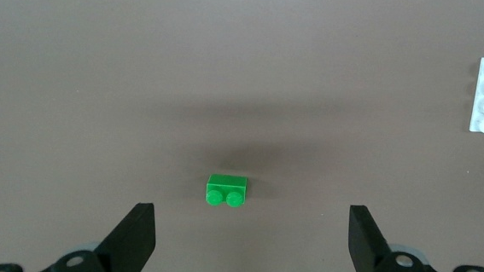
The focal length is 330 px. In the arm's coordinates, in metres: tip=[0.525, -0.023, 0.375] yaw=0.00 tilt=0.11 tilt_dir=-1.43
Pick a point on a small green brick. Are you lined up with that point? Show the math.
Small green brick: at (224, 188)
Spot straight below the gripper: (264, 80)
Gap right in the image: about -0.066 m
Gap up in the image: about -0.167 m
Image right, in the arm's axes = (cos(yaw), sin(yaw)) = (cos(0.00), sin(0.00)) = (1.000, 0.000)
Image up, in the arm's axes = (-sin(yaw), cos(yaw)) = (0.000, 1.000)
Move = gap right * image right + gap up * image up = -0.066 * (1.000, 0.000) + (-0.167) * (0.000, 1.000) = (-0.066, -0.167) m
New position = tip + move = (0.525, -0.023) + (-0.066, -0.167) = (0.459, -0.190) m
Distance to move = sqrt((-0.066)^2 + (-0.167)^2) = 0.180 m
Lined up (within 0.02 m)? 0.180 >= 0.02, so no
